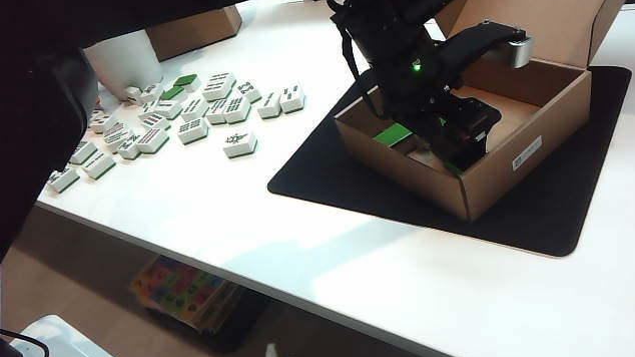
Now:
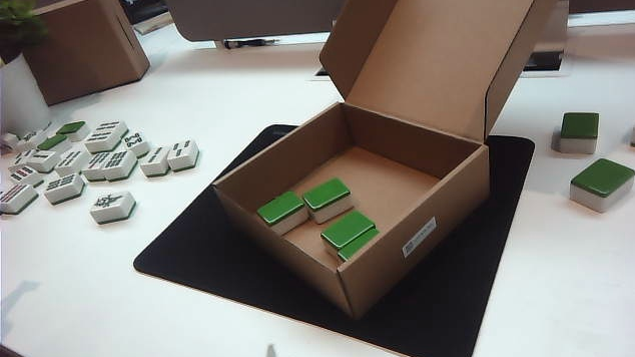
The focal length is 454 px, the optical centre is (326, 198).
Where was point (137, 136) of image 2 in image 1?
[248, 85]
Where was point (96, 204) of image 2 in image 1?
[226, 141]
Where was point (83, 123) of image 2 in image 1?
[196, 76]
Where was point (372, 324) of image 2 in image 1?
[484, 225]
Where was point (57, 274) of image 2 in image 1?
[203, 197]
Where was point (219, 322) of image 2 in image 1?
[349, 228]
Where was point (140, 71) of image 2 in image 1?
[236, 27]
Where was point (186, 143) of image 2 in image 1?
[295, 88]
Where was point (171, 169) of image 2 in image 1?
[283, 112]
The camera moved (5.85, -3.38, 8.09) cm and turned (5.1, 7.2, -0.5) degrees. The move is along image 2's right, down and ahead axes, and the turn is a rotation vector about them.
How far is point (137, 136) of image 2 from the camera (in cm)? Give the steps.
Match in image 1: (248, 85)
Lens distortion: small
Without the rotation = (248, 85) rotated by (-5.1, -7.2, 0.5) degrees = (190, 124)
Shift in x = 190 - 137 = 53 px
Pixels from centre = 190 - 326 = -136 px
Depth = (focal length * move right - pixels from centre * move ahead) / shift = (454 * 5.85 - (-136) * 8.09) / 53 = (2655.9 - (-1100.24)) / 53 = 3756.14 / 53 = 70.9 cm
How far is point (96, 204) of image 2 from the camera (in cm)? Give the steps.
Match in image 1: (226, 141)
Lens distortion: small
Without the rotation = (226, 141) rotated by (-5.1, -7.2, 0.5) degrees = (165, 179)
Shift in x = 165 - 96 = 69 px
Pixels from centre = 165 - 326 = -161 px
Depth = (focal length * move right - pixels from centre * move ahead) / shift = (454 * 5.85 - (-161) * 8.09) / 69 = (2655.9 - (-1302.49)) / 69 = 3958.39 / 69 = 57.4 cm
